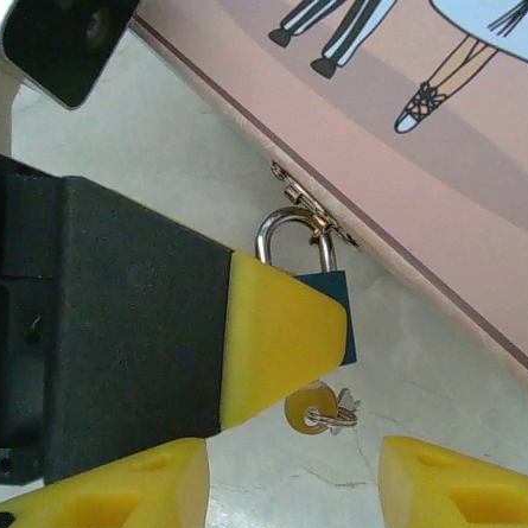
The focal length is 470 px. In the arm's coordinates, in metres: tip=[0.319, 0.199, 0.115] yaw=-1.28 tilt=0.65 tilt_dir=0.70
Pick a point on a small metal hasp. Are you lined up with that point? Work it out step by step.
Small metal hasp: pixel (322, 222)
Spot straight below the gripper: (362, 402)
Error right in the image ~ 0.003 m
Error up in the image ~ 0.053 m
Image right, in the arm's axes = (cos(yaw), sin(yaw)) = (cos(-1.28), sin(-1.28)) = (0.287, -0.958)
Image up, in the arm's axes = (-sin(yaw), cos(yaw)) = (0.958, 0.287)
Move = error right * image right + error up * image up = 0.003 * (0.287, -0.958) + 0.053 * (0.958, 0.287) = (0.052, 0.012) m
Target = tip + move = (0.319, 0.199) + (0.052, 0.012) = (0.371, 0.211) m
Distance to move = sqrt(0.052**2 + 0.012**2) = 0.053 m
Lined up (within 0.02 m)? 0.053 >= 0.02, so no
